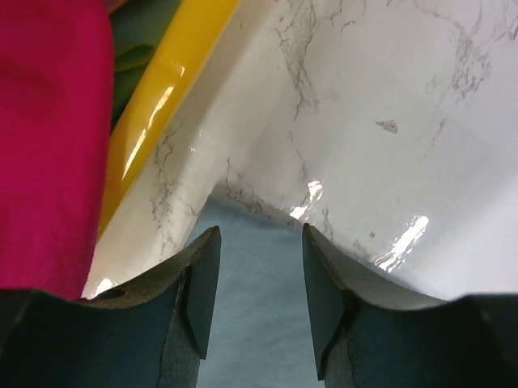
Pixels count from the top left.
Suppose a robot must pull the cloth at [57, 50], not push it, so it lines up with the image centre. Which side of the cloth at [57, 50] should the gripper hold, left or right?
Right.
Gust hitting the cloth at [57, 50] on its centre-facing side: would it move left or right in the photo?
Left.
